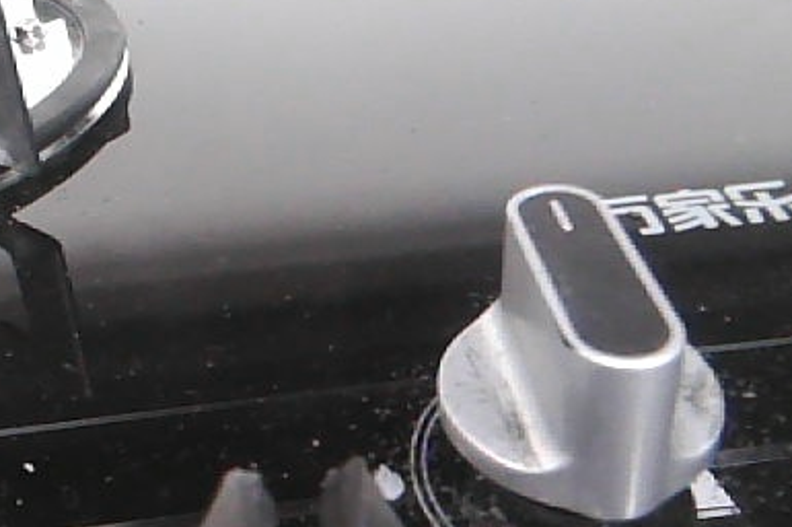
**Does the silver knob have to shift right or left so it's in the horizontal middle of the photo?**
left

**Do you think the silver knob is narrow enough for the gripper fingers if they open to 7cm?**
yes

